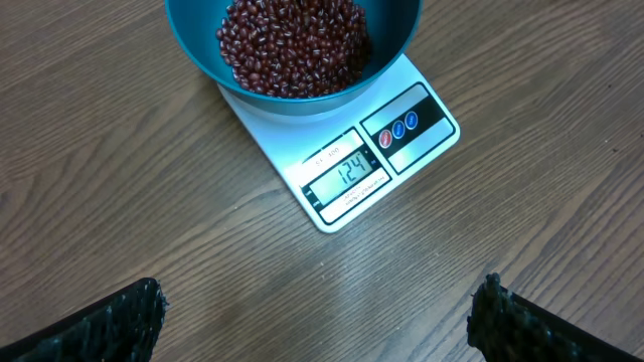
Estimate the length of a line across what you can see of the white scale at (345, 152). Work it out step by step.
True size ≈ 15.0 cm
Edges: (272, 163), (412, 64)
Size in pixels = sqrt((412 - 272)^2 + (163 - 64)^2) = 171 px
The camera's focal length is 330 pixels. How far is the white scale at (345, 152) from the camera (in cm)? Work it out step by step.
Distance from the camera = focal length * true size / size in pixels = 330 * 15.0 / 171 = 28.9 cm
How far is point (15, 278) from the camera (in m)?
0.265
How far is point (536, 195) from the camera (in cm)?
29.0
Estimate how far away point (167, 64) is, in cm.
30.7
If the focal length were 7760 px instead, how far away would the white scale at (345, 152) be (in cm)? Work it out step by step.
Distance from the camera = focal length * true size / size in pixels = 7760 * 15.0 / 171 = 680.7 cm
